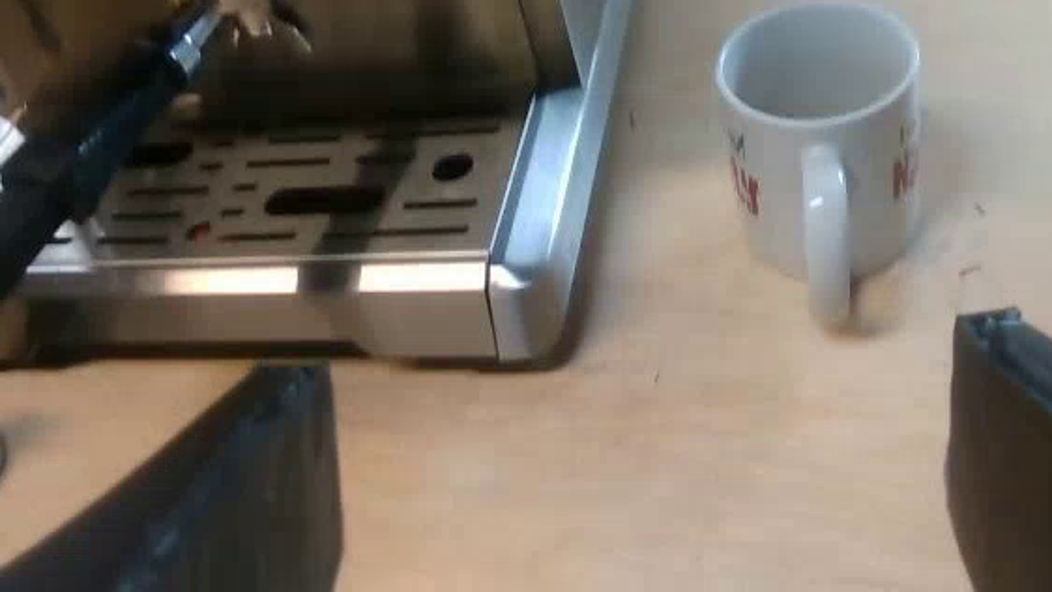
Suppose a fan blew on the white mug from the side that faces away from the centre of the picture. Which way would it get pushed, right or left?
left

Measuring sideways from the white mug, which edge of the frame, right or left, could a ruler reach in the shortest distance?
right

